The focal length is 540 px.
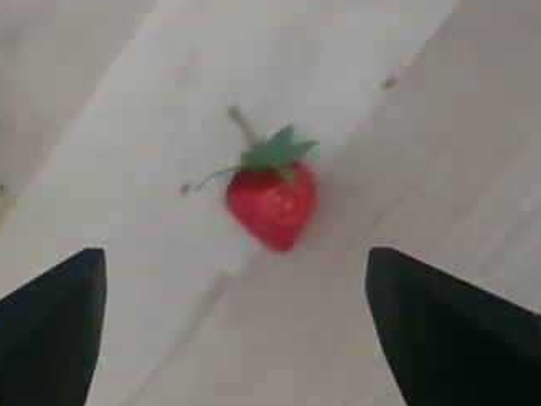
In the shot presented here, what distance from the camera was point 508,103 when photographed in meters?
0.20

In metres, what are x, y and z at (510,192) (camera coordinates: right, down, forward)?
(0.082, -0.004, 0.198)

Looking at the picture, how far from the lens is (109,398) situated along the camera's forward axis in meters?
0.22

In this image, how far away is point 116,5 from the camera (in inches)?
8.26

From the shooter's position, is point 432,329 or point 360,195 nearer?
point 432,329

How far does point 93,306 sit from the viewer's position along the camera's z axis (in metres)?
0.09

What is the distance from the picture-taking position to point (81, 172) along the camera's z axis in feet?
0.70

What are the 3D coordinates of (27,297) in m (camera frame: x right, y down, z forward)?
(-0.037, 0.014, 0.077)

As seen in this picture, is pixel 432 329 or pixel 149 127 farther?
pixel 149 127

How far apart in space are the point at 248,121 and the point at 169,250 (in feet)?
0.20

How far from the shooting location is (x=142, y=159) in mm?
211

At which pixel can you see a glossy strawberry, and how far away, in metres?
(274, 200), 0.181 metres

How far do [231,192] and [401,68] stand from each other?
76 millimetres

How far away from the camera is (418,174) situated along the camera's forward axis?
0.659 feet

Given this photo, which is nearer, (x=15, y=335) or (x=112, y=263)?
(x=15, y=335)

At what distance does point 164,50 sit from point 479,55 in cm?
11.6

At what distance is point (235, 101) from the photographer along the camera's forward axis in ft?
0.68

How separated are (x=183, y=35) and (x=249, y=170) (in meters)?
0.06
